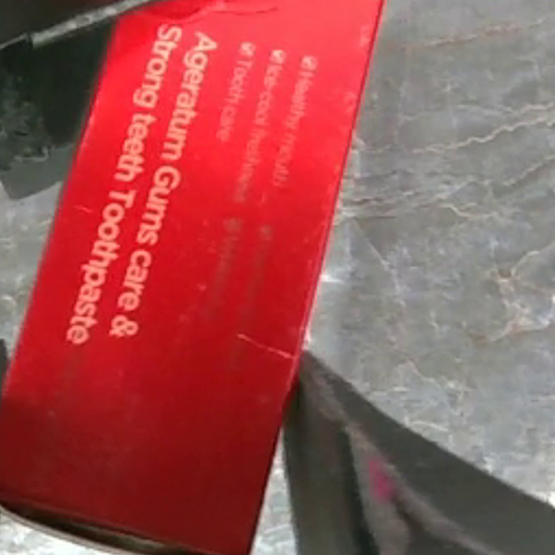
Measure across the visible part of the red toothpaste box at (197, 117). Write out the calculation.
Physical size ≈ 4.0 cm
Edges: (98, 92), (345, 155)
Size in pixels = √((345 - 98)² + (155 - 92)²) = 255 px
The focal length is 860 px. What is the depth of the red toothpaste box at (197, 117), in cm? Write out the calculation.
Distance from the camera = focal length × physical size / size in pixels = 860 × 4.0 / 255 = 13.5 cm
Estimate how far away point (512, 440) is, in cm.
26.1
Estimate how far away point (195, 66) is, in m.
0.13
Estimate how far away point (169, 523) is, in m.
0.12
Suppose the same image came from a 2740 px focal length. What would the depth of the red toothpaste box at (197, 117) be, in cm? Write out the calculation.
Distance from the camera = focal length × physical size / size in pixels = 2740 × 4.0 / 255 = 43.0 cm
